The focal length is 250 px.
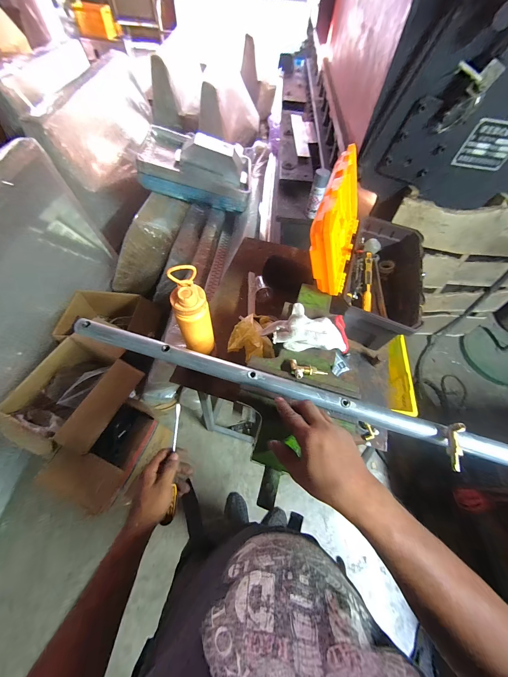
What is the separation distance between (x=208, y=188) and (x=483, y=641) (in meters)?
1.610

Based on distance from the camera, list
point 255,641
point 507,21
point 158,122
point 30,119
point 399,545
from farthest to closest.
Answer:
point 158,122 > point 30,119 > point 507,21 > point 399,545 > point 255,641

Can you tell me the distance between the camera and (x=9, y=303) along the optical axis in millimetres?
1080

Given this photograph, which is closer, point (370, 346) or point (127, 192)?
point (370, 346)

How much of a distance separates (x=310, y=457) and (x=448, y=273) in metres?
1.513

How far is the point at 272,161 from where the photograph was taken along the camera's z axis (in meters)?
2.311

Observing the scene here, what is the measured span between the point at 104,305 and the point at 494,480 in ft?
6.811

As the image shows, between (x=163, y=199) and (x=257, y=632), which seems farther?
(x=163, y=199)

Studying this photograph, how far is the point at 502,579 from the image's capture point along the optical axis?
41.84 inches

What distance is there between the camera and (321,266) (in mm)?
546

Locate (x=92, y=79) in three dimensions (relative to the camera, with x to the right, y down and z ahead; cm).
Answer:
(-108.2, -172.9, 164.8)

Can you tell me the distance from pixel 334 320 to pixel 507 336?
2.028 m

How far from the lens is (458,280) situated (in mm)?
1361

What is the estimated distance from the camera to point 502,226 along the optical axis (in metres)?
1.090

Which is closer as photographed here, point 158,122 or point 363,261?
point 363,261

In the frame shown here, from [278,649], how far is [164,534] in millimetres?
1097

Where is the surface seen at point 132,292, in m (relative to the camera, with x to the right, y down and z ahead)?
(-0.741, -0.283, 1.504)

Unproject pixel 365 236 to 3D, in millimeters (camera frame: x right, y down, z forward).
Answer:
(387, -354, 853)

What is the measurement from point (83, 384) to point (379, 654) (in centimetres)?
118.8

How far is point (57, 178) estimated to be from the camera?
1224 millimetres

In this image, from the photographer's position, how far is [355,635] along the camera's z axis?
214mm

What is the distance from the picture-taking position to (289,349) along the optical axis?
1.605ft

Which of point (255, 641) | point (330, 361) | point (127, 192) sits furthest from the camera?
point (127, 192)
